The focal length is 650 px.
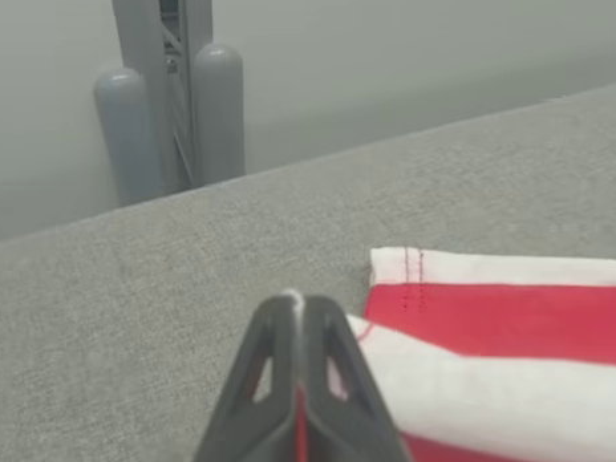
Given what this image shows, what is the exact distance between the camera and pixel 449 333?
205mm

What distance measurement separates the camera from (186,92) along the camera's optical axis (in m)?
0.507

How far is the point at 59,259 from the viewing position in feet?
0.730

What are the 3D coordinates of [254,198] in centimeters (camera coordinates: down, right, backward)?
(-1.2, -2.0, -25.0)

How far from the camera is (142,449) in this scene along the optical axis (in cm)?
17.2

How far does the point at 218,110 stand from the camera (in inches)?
20.53

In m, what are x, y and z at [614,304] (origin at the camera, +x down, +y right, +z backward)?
(0.025, 0.103, -0.215)

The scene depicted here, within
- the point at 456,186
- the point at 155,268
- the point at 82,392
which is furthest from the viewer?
the point at 456,186

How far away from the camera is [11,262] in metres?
0.221

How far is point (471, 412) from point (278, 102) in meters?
0.426

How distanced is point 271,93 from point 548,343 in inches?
15.38

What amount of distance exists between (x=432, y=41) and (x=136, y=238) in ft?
1.361

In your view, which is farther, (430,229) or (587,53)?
(587,53)

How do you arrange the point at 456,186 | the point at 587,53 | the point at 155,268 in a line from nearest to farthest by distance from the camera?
1. the point at 155,268
2. the point at 456,186
3. the point at 587,53

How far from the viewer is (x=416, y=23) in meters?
0.549

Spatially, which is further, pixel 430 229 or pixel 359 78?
pixel 359 78

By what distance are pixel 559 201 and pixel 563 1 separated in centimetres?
41.6

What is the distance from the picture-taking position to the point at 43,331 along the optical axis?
199mm

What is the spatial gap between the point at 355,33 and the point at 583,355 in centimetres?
39.0

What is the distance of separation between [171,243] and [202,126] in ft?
1.015

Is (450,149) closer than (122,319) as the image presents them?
No

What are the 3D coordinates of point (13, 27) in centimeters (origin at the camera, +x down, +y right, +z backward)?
(-12.7, -18.2, -40.5)

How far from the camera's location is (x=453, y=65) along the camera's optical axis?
23.83 inches
